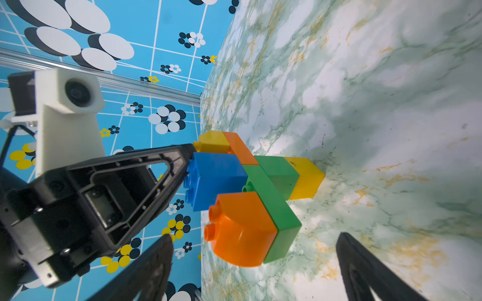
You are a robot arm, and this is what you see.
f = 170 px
> Side offset from my fingertips to the blue brick seen at (216, 176)? (in millimeters) No need to be exact. Use a full sentence.
With respect to the gripper tips, the lateral displacement of the blue brick seen at (216, 176) is 25 mm to the left.
> What forward advance puts the fingertips level with the green brick seen at (260, 184)? (in millimeters) No need to be exact. Use a full sentence.
Looking down the gripper's axis, the fingertips are behind the green brick seen at (260, 184) by 39 mm.
> Looking through the gripper camera, what's the vertical distance between the gripper's aim line and the blue brick seen at (216, 176)? (in millimeters) No need to be exact. Use a full sentence.
In the wrist view, the vertical jog that puts the tool tip in line with the blue brick seen at (216, 176) is 17 mm up.
> Give the depth of the blue brick seen at (216, 176) relative to the camera. (in millimeters) No need to be exact. Use a full sentence.
Seen from the camera, the blue brick seen at (216, 176) lies at a depth of 120 mm.
